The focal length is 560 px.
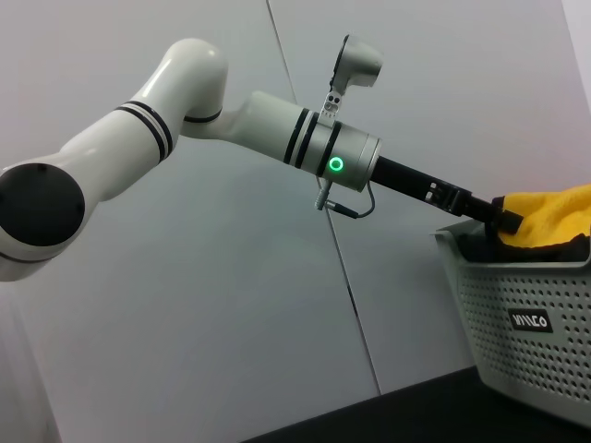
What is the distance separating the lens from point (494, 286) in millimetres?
594

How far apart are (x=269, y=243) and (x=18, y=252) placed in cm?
34.9

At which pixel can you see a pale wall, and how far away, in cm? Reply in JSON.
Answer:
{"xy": [276, 323], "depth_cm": 67.5}

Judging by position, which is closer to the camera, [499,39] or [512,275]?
[512,275]

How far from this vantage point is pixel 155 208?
654 mm

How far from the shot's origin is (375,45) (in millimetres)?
710

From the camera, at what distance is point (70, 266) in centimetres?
63.7

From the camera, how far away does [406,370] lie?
705 millimetres

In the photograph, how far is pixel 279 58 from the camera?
26.99 inches

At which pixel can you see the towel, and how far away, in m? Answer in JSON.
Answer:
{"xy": [548, 217], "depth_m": 0.562}

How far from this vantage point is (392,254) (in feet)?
2.315

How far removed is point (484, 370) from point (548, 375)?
0.394ft

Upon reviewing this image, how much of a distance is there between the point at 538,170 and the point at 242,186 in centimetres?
39.4

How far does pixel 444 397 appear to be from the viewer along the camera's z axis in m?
0.672

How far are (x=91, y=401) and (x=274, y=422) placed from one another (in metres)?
0.210

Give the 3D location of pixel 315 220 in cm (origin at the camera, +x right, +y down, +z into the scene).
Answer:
(1.7, -0.3, 68.7)

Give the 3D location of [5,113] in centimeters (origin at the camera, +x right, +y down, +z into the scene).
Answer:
(-33.1, -12.2, 63.1)

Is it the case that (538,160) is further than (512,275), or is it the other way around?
(538,160)
